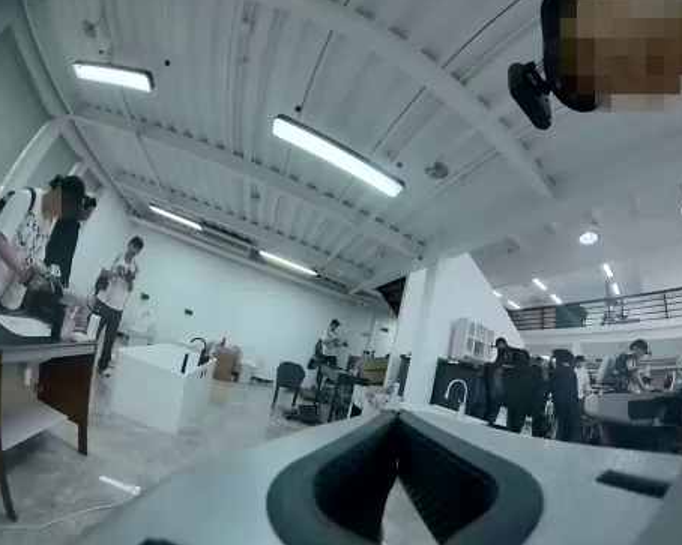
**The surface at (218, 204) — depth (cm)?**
388.9 centimetres.

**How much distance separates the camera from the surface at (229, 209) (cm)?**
395.1 centimetres.

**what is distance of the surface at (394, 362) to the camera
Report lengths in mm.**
3028 millimetres.

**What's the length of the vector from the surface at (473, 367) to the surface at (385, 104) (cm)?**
249.7 centimetres.

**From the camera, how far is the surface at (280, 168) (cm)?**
265.4 centimetres.

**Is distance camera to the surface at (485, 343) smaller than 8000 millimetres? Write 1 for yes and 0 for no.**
1

